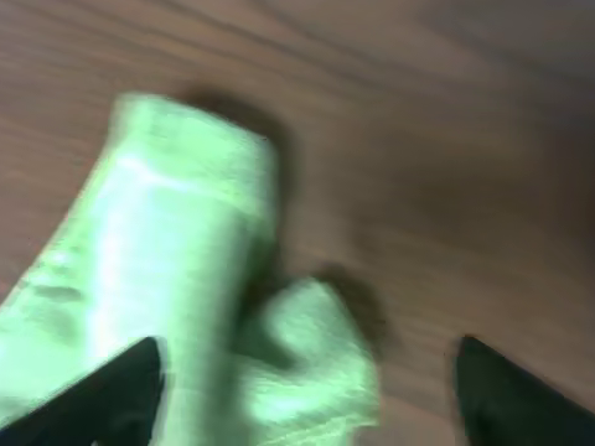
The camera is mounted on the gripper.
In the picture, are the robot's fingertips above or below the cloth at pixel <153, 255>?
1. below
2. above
1
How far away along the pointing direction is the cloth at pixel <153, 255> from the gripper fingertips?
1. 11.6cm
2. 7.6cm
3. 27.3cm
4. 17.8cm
2
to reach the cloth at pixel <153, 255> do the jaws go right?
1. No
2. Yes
1
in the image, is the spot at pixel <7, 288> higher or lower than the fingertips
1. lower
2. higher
2
